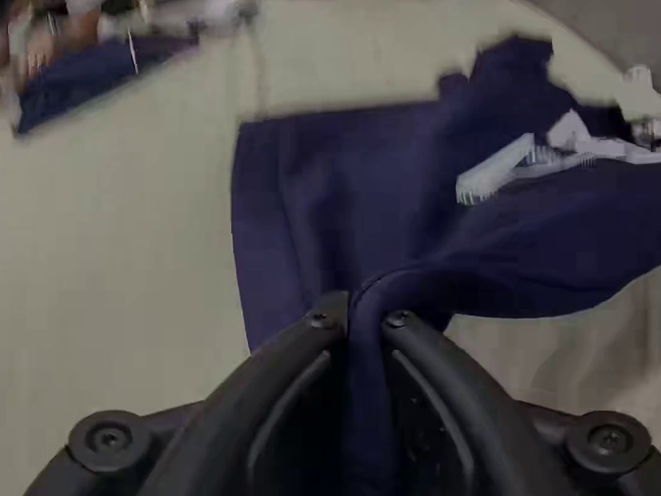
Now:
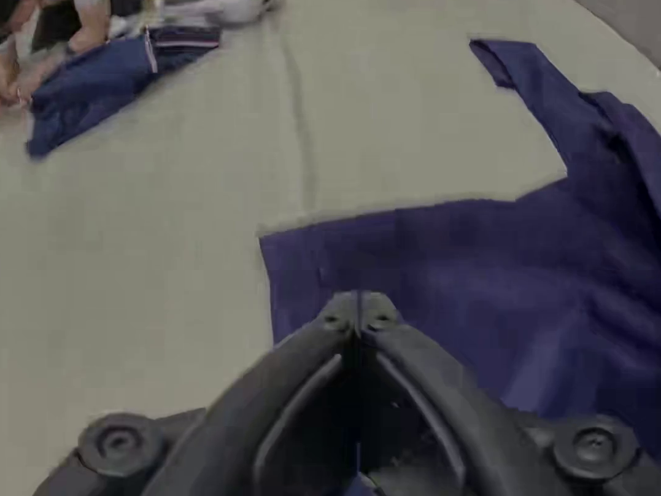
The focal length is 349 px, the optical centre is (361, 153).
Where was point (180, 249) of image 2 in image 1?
[148, 221]
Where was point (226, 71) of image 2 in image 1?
[205, 71]
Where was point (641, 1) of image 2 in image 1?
[607, 13]
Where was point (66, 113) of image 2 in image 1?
[54, 103]
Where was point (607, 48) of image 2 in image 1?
[573, 58]
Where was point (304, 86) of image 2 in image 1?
[276, 85]
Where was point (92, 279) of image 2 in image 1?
[65, 247]
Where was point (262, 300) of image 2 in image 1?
[220, 266]
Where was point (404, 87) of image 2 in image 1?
[369, 87]
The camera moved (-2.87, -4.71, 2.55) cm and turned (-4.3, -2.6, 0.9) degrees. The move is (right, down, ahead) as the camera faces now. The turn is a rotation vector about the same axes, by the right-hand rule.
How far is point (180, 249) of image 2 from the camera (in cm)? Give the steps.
In image 1: (148, 221)
Lens distortion: too large to triangulate
Depth by eye ≈ 32.1 cm
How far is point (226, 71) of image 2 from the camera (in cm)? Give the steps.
In image 1: (205, 71)
Lens distortion: too large to triangulate
Depth by eye ≈ 55.0 cm
